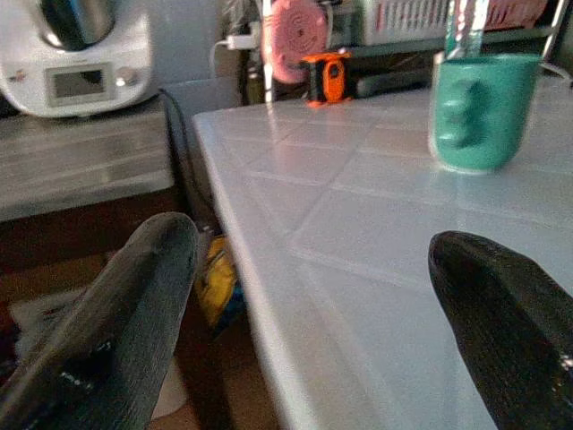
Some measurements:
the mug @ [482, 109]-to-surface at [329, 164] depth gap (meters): 0.09
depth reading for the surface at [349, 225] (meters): 0.26
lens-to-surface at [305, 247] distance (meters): 0.24
